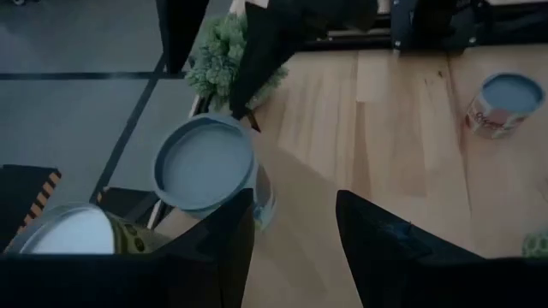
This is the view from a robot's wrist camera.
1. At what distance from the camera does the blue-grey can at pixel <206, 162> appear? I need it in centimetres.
Depth: 16.6 centimetres.
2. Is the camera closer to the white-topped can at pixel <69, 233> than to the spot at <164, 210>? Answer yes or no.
Yes.
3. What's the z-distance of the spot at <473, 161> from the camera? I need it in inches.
About 14.1 inches.
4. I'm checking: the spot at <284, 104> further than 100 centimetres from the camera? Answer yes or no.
No.
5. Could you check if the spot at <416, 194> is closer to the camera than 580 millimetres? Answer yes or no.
Yes.
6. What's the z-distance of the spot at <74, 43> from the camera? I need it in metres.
Maybe 2.336 metres.
